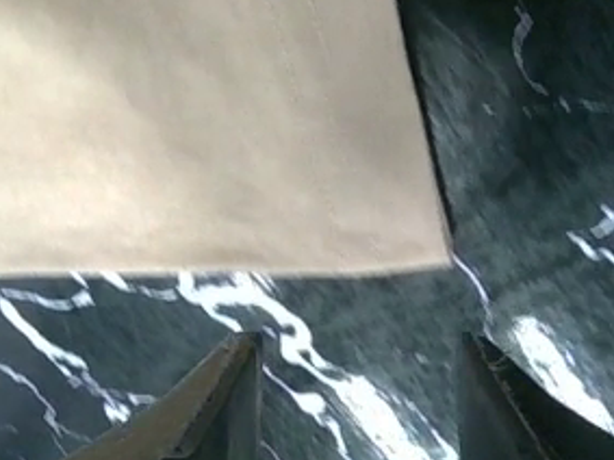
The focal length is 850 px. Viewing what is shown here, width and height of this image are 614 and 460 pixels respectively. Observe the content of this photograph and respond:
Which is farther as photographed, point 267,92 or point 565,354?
point 565,354

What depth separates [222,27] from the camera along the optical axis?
148 millimetres

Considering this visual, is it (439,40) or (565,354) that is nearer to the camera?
(439,40)

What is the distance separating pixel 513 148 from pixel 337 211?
0.119 feet

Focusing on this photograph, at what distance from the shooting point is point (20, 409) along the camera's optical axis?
0.232 metres

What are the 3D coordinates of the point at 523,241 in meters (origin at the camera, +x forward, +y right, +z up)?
(0.165, 0.043, -0.002)

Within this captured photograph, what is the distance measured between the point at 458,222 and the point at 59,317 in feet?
0.329

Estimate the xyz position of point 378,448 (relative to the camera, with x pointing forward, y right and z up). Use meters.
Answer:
(0.213, 0.018, -0.055)

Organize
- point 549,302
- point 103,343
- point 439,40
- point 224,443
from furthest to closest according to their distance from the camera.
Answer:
point 103,343 > point 549,302 > point 439,40 > point 224,443

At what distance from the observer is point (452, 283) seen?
6.91 inches

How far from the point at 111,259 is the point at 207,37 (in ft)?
0.199

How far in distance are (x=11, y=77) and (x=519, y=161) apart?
0.317 feet

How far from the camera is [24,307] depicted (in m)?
0.207

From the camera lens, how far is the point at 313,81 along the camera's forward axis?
0.497ft

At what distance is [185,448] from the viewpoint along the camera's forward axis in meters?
0.096

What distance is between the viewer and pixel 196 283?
0.191 metres

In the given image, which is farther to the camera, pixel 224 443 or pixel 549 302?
pixel 549 302

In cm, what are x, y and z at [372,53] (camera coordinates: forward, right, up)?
(14.6, 1.1, 3.0)

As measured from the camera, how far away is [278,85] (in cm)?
15.3

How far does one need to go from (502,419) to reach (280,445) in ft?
0.412

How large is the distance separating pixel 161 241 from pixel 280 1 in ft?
0.204

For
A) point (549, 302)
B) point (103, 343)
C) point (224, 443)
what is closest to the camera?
point (224, 443)

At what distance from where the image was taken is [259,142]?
162mm
